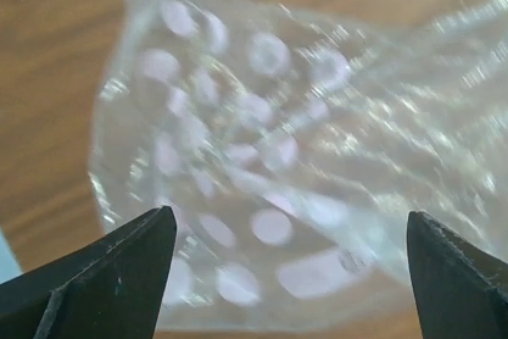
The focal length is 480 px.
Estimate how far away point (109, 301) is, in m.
0.097
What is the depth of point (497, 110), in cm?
32.5
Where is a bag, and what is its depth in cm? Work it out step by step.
Location: (291, 131)
Edges: (336, 17), (352, 318)
Apparent size = √((352 − 336)² + (318 − 17)²) = 301 px
Real size ≈ 21.8 cm
Distance = focal length × real size ÷ apparent size = 480 × 21.8 ÷ 301 = 34.8 cm
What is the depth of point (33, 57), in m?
0.346
